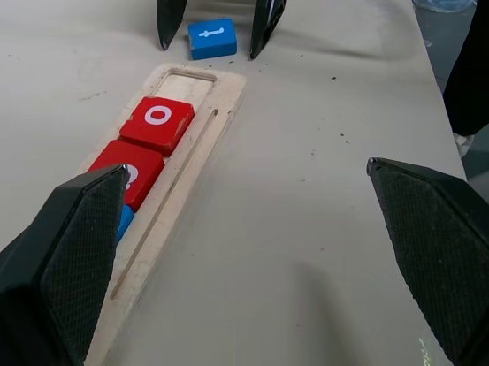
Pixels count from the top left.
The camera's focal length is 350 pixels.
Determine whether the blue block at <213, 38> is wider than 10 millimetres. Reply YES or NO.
YES

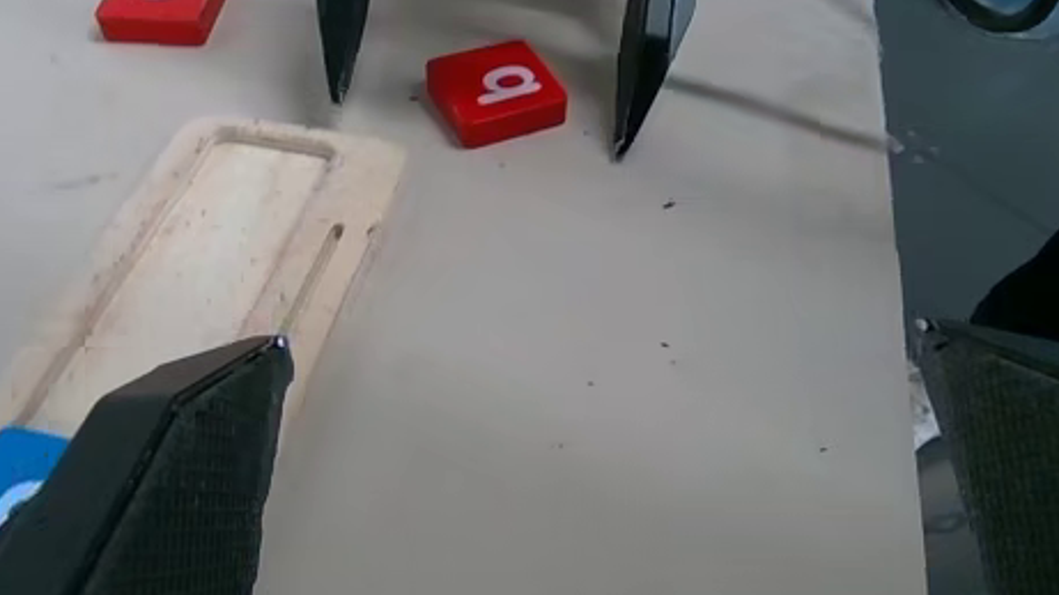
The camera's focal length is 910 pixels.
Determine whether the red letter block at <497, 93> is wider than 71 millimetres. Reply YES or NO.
NO

